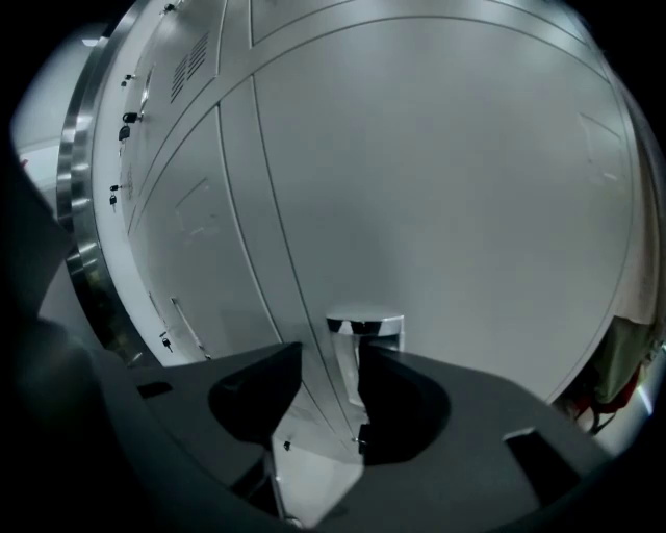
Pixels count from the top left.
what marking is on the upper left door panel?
rows of slanted vent slots

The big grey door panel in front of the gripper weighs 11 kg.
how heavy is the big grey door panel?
11 kg

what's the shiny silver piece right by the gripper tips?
a metal handle

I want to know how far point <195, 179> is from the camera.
Approximately 83 millimeters.

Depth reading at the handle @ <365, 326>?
Around 93 millimeters.

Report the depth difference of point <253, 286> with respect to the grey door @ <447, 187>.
51 millimeters farther.

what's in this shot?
A fisheye wrist-camera view of a dark gripper in front of pale grey locker-style doors, with keys hanging on the left and some cloth at the right edge.

